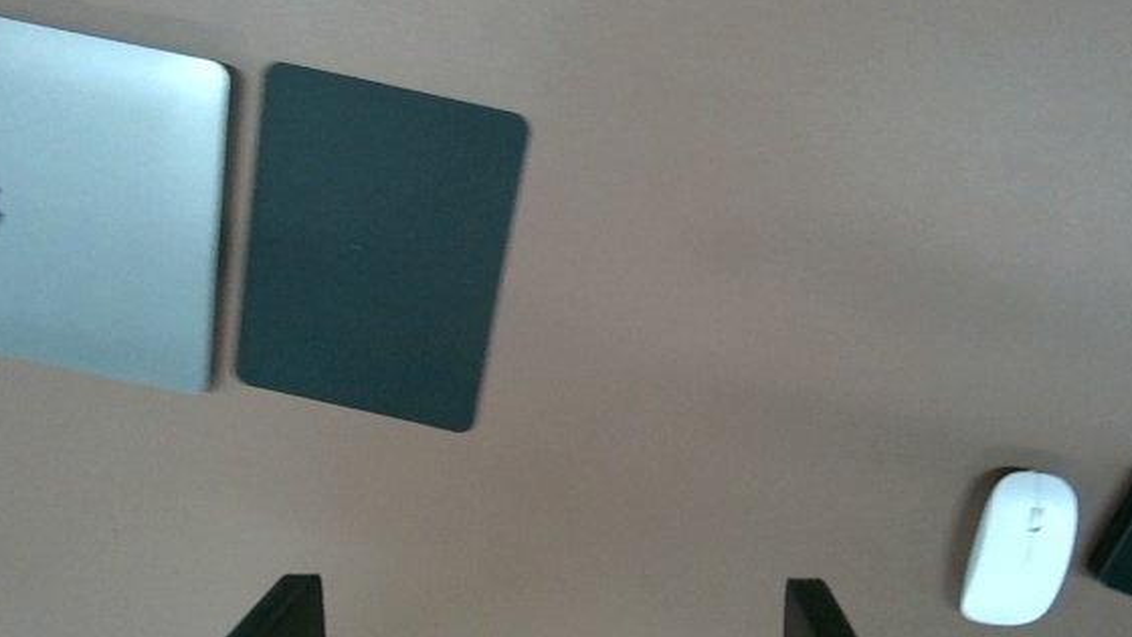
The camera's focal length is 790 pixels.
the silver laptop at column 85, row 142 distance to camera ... 47 centimeters
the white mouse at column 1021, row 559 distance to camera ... 50 centimeters
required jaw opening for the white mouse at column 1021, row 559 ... 6 centimeters
